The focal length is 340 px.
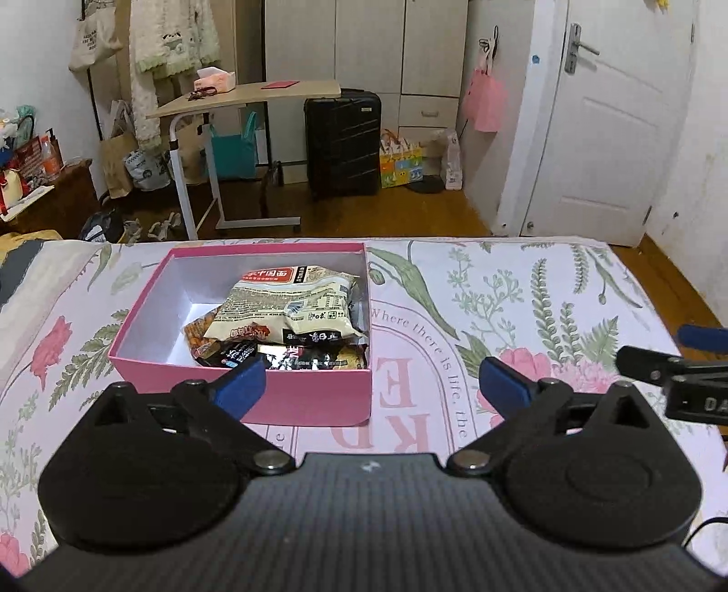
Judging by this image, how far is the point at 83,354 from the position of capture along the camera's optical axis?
1.309 ft

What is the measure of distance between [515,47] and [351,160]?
962 millimetres

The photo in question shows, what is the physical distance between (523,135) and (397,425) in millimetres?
1293

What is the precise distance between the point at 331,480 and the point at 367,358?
0.930ft

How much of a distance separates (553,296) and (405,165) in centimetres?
145.5

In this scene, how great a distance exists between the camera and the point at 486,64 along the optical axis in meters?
1.29

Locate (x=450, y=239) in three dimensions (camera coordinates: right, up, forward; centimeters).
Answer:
(16.8, 8.6, 67.8)

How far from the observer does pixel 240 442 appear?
2.61 inches

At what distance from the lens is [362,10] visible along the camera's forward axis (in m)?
1.29

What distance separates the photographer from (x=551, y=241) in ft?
2.21

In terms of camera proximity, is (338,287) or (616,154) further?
(616,154)

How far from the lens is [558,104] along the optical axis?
1101 millimetres

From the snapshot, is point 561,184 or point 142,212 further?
point 142,212

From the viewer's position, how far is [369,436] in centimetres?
35.2

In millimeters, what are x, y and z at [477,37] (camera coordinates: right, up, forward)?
(567, 1263, 1357)

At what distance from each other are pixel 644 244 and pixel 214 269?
210.9 cm

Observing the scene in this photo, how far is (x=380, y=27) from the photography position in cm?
136.9

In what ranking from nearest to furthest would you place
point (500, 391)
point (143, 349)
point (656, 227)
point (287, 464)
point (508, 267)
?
point (287, 464), point (500, 391), point (143, 349), point (508, 267), point (656, 227)

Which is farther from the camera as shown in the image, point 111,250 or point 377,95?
point 377,95

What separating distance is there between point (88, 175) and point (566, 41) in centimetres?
196.9

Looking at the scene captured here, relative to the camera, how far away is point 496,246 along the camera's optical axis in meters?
0.65

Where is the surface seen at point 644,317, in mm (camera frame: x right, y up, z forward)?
(518, -67, 475)

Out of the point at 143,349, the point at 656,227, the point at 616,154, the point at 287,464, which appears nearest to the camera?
the point at 287,464
